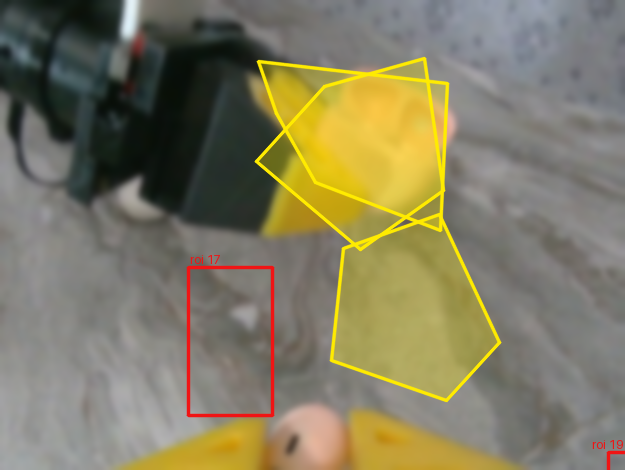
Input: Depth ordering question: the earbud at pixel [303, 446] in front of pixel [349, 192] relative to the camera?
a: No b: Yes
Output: b
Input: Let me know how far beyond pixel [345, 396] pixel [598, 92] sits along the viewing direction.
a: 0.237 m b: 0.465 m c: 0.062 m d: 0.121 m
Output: a
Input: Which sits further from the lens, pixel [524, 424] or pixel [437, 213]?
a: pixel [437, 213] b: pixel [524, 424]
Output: a
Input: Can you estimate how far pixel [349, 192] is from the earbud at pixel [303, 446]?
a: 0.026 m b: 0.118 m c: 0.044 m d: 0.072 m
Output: b
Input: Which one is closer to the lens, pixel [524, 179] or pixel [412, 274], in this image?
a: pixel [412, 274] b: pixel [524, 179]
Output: a
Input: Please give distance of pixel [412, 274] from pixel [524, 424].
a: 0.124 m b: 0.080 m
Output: a
